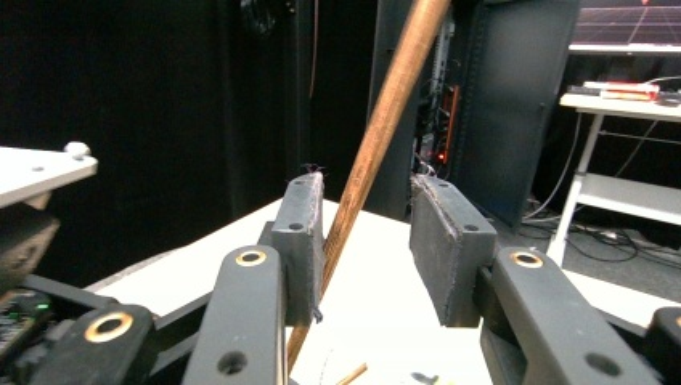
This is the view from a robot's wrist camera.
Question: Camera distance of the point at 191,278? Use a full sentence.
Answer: Relative to the camera, the point at 191,278 sits at a depth of 0.44 m.

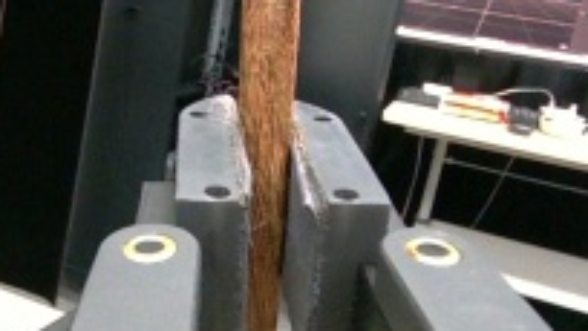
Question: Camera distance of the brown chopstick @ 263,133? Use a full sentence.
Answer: Relative to the camera, the brown chopstick @ 263,133 sits at a depth of 0.09 m.

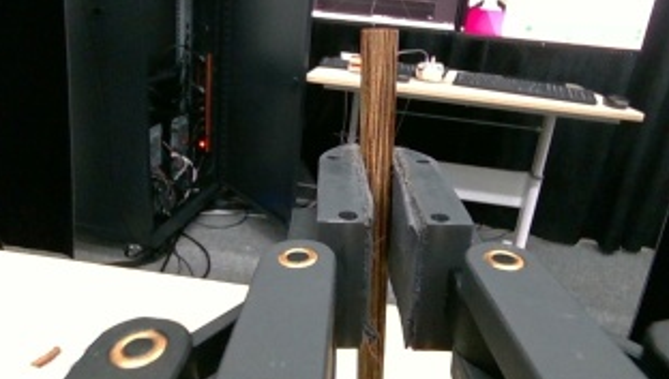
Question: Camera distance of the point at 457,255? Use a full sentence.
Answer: Relative to the camera, the point at 457,255 sits at a depth of 0.08 m.

